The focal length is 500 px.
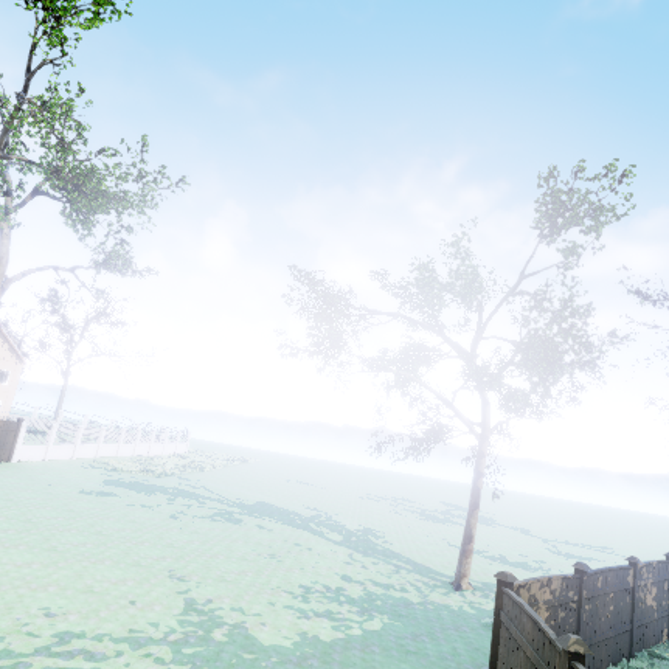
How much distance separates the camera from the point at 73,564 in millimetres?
13784

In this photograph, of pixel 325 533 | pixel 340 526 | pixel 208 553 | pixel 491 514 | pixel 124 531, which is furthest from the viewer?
pixel 491 514

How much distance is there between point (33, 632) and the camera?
378 inches

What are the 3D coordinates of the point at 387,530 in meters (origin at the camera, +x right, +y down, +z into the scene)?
(3.07, 11.11, 27.79)

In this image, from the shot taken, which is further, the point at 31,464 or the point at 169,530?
the point at 31,464

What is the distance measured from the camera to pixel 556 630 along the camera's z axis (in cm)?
990

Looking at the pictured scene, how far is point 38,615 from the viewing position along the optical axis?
10361 mm

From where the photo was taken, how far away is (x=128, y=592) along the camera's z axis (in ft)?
40.4

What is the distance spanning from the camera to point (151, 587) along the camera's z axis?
12.9 m

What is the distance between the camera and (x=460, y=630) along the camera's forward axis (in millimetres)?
13111

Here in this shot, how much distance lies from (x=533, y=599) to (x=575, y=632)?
222cm

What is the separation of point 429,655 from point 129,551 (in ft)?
31.6

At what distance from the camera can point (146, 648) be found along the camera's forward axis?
9605mm

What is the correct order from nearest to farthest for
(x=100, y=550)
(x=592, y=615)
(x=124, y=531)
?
1. (x=592, y=615)
2. (x=100, y=550)
3. (x=124, y=531)

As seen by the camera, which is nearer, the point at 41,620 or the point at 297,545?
the point at 41,620

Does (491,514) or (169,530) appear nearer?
(169,530)

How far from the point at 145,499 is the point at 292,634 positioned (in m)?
16.1

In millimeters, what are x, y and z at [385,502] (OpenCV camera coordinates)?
(4418, 14134, 41243)

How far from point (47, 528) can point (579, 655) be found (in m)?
17.0

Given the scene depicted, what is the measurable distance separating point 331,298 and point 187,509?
12098 mm

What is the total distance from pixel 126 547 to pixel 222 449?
62.1m

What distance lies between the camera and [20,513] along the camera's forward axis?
18485mm

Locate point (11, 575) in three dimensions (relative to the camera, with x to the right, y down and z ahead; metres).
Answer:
(-7.78, 5.86, 12.35)
